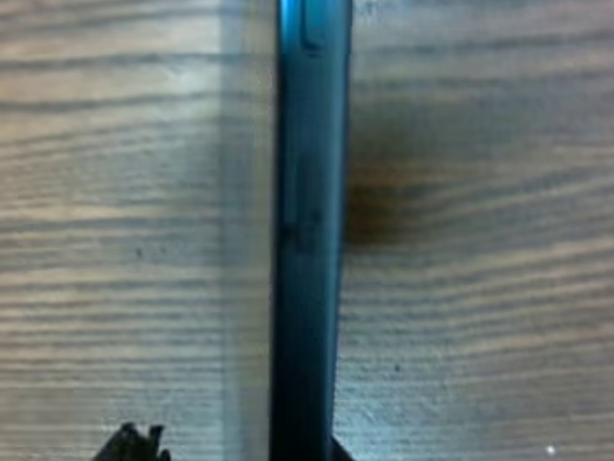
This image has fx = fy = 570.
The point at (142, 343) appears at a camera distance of 5.6 inches.
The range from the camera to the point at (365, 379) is 5.7 inches.
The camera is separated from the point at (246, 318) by 5.5 inches.
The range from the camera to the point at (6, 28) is 5.0 inches.
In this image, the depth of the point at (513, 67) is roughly 5.0 inches.
